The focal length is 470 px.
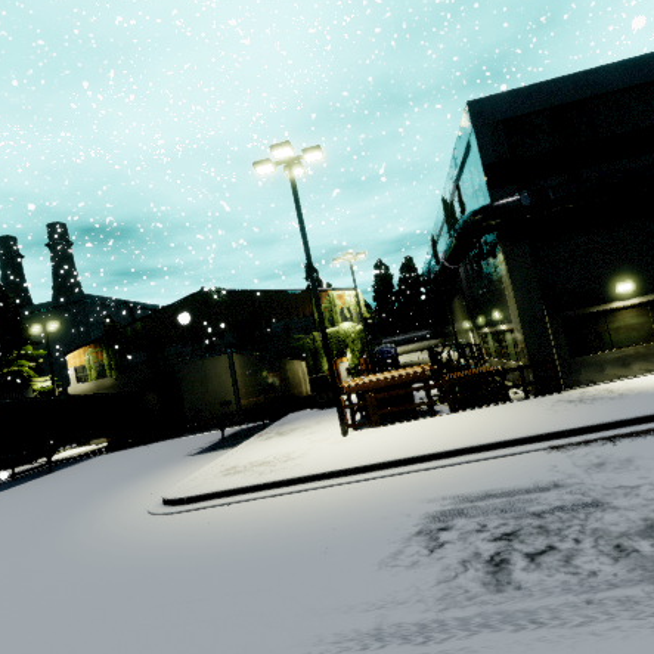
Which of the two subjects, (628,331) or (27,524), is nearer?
(27,524)

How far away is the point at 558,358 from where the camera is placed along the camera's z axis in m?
16.7

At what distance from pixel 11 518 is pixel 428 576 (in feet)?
49.5

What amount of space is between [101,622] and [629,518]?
7338 millimetres

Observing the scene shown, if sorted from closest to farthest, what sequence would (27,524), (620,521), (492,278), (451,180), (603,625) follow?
(603,625) < (620,521) < (27,524) < (492,278) < (451,180)

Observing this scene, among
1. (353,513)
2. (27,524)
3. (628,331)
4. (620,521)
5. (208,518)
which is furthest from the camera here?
(628,331)

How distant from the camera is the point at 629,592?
184 inches

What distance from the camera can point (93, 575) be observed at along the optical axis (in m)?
8.56

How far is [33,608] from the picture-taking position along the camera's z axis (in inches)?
300

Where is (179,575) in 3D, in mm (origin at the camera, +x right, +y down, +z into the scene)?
(-2360, 4003, 7700)

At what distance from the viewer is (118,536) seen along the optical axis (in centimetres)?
1070

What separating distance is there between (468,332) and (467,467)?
2210 cm

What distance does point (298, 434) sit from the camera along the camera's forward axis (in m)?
18.5

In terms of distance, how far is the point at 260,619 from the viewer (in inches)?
226

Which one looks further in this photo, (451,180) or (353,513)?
(451,180)

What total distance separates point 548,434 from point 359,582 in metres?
6.53

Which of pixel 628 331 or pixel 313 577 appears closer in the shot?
pixel 313 577

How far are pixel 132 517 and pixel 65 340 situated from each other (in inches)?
2014

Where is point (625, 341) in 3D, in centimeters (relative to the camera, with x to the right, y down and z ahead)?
(1060, 54, 1644)

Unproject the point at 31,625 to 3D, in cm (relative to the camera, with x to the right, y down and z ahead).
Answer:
(-429, 436, 704)

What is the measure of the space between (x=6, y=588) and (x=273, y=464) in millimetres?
6591

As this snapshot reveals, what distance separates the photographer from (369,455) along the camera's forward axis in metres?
12.2

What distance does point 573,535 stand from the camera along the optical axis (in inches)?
241
